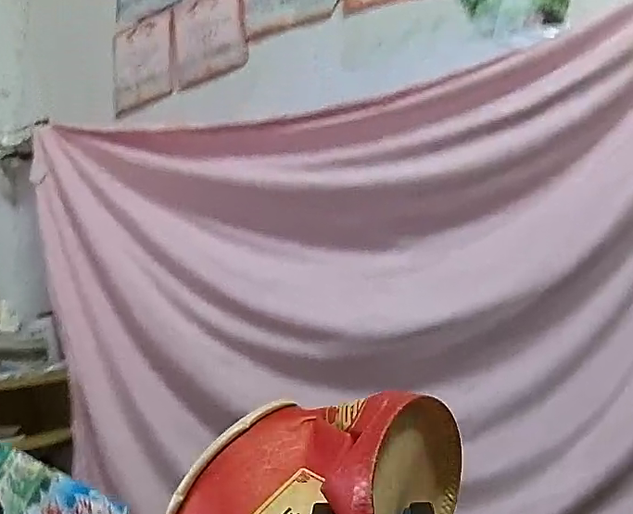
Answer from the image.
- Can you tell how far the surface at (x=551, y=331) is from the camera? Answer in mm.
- Around 949 millimetres
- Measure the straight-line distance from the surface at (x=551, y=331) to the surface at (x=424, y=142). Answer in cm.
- Around 42.9 centimetres
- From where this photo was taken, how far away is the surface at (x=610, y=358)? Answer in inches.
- Around 35.7 inches
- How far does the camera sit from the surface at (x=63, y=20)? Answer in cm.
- Around 158.1 centimetres
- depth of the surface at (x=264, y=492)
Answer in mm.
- Around 133 millimetres
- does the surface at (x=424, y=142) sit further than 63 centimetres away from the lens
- Yep
